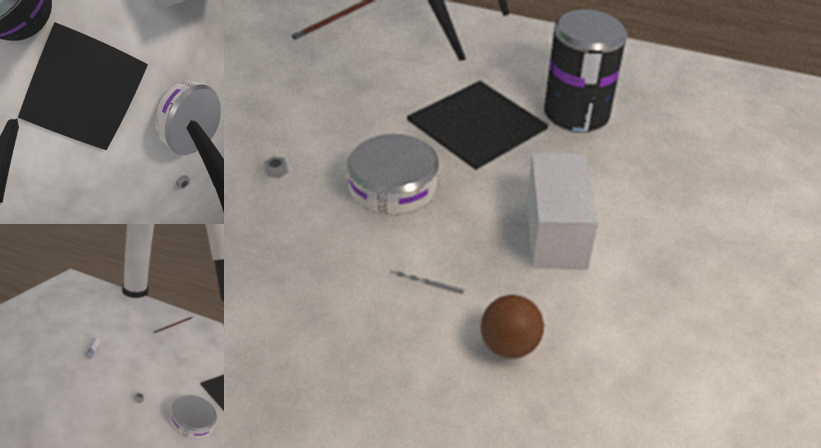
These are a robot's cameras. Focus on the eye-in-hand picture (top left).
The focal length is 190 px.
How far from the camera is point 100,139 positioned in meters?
0.210

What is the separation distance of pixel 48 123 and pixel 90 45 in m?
0.092

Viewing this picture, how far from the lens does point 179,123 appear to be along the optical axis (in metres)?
0.195

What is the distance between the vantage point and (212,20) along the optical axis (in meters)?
0.208

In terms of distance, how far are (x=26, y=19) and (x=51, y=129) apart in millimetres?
123

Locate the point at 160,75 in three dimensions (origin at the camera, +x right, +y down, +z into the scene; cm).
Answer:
(5.7, -4.0, 21.1)

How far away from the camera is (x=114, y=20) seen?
0.179 m

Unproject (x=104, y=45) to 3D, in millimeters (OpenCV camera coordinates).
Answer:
(-5, -66, 179)

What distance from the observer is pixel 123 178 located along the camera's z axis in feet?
0.801

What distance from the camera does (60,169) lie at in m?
0.218

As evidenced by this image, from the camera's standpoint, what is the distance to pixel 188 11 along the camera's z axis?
0.644ft

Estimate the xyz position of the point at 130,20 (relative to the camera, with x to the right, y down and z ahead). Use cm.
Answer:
(2.4, -9.6, 18.3)

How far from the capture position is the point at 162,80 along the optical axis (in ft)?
0.699

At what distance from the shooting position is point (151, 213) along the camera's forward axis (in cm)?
28.7
